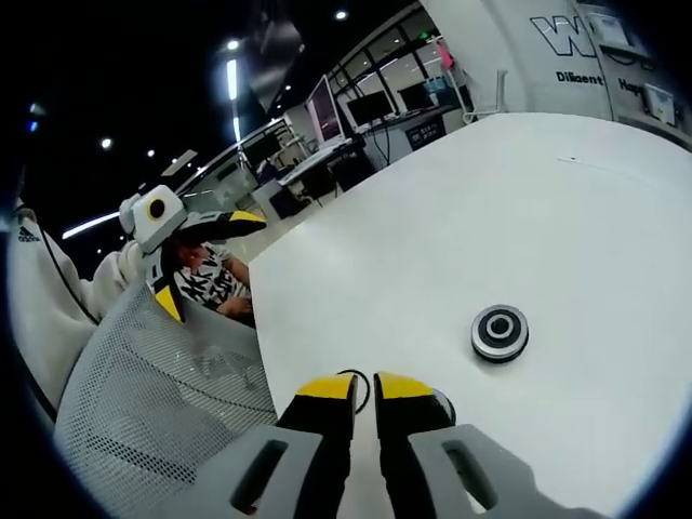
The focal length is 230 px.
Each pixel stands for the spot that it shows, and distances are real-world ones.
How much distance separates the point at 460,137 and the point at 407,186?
0.366m

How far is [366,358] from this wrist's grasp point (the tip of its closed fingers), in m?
0.059

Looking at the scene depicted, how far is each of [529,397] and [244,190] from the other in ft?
17.676

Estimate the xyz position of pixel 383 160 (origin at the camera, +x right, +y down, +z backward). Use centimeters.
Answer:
(28.4, -110.5, -221.0)

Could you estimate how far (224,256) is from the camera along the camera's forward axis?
881 millimetres

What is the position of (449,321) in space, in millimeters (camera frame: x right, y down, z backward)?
(76, 45, -172)

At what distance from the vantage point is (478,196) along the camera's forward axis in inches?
11.44

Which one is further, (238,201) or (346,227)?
(238,201)

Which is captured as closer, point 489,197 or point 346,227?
point 489,197

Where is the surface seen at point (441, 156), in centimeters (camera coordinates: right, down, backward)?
(21.5, -27.7, -50.2)

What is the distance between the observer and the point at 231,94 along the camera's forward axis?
2.511 metres

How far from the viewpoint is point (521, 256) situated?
0.178 metres

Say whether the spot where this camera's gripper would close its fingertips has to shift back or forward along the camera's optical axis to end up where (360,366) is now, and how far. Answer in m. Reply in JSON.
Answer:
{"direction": "forward", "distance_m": 0.054}

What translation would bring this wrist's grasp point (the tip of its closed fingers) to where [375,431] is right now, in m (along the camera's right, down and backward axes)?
(0.009, 0.052, -0.002)

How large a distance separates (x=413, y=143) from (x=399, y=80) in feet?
7.696

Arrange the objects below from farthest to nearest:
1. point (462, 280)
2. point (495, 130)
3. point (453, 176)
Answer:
point (495, 130)
point (453, 176)
point (462, 280)

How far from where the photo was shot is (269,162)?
3470 millimetres

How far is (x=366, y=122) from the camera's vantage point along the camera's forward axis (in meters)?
2.328

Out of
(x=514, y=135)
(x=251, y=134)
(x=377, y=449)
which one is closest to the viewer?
(x=377, y=449)

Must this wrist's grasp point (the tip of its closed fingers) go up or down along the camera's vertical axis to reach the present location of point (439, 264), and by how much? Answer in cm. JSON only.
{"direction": "up", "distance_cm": 6.4}

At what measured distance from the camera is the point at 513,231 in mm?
207

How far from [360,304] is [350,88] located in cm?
522.8

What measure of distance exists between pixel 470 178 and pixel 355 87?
16.269 feet

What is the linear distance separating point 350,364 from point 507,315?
131mm

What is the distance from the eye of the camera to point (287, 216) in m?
3.952

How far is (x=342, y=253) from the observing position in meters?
0.342

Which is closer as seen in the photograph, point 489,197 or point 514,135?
point 489,197
